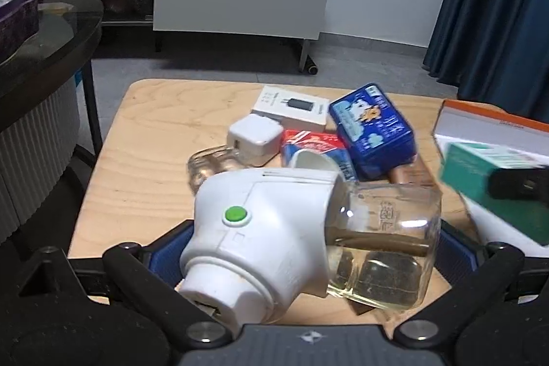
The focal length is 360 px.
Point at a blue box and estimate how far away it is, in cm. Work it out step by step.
Pixel: (371, 135)
Edge pixels: (345, 145), (403, 116)
Size in the image = √((403 - 345)² + (145 - 116)²) = 65 px
Physical size ≈ 6.2 cm
Distance from the camera = focal length · physical size / size in the image = 360 · 6.2 / 65 = 34.3 cm
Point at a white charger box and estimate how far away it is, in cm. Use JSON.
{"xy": [292, 106], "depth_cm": 38.2}
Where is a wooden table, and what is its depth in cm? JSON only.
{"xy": [146, 159], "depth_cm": 30.7}
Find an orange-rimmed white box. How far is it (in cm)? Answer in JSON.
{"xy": [510, 120], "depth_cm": 43.3}
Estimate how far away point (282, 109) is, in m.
0.372
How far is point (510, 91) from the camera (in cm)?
135.1
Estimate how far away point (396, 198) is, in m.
0.126
